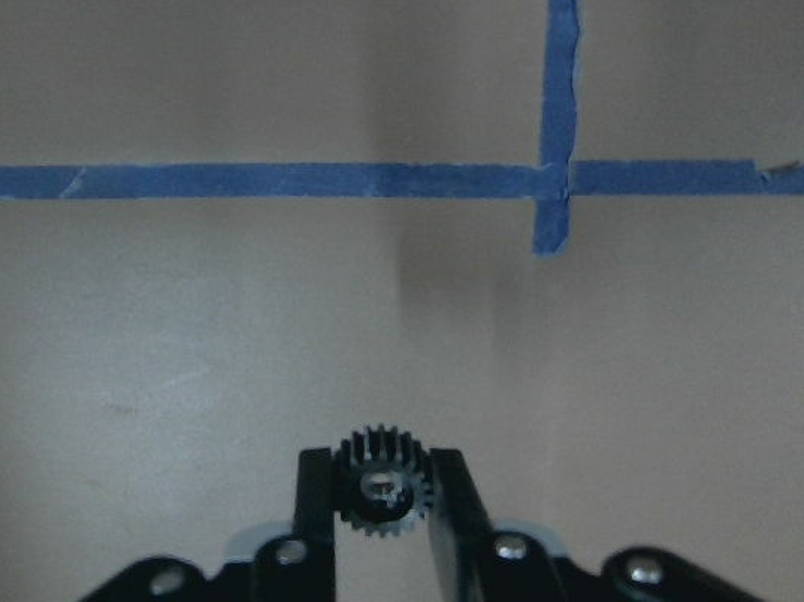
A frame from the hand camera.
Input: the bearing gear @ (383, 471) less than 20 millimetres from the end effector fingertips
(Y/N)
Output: Y
